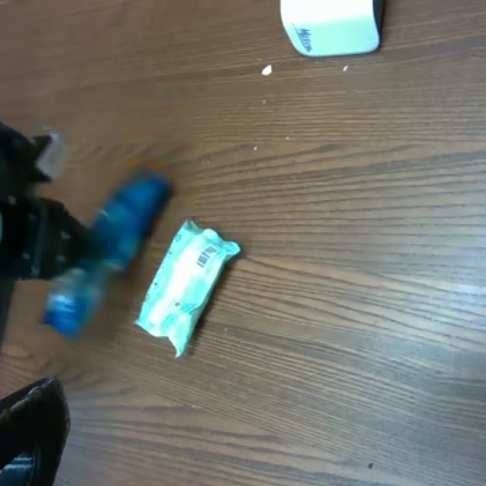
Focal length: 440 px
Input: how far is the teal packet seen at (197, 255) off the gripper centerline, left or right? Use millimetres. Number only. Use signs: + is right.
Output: -82
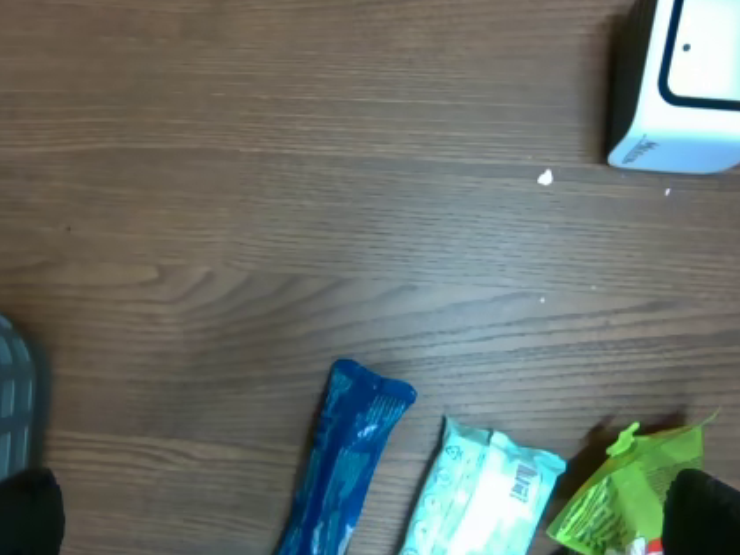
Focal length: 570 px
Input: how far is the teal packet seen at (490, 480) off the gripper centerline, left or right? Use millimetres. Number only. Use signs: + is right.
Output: +88
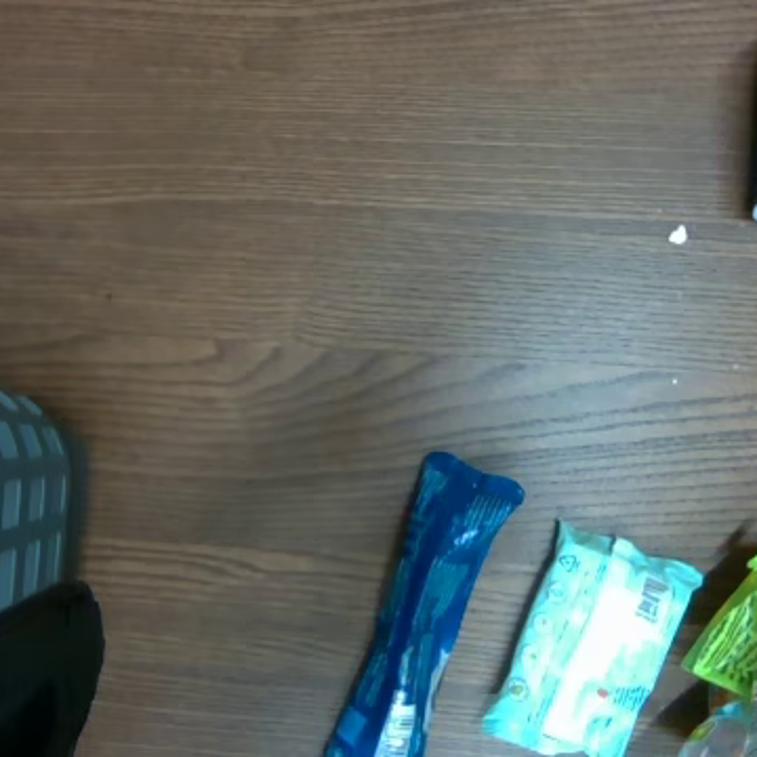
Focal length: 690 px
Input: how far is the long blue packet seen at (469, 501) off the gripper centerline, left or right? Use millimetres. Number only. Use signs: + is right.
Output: +10
